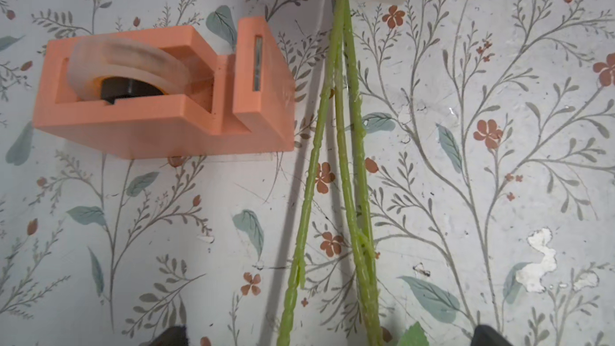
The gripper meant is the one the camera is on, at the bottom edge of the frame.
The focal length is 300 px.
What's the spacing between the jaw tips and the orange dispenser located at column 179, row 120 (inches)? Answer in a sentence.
From the fingertips, the distance to the orange dispenser located at column 179, row 120 comes to 4.0 in.
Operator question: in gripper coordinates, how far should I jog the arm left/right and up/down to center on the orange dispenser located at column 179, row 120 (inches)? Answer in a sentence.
Move the gripper 2.6 in to the left and 2.0 in up.
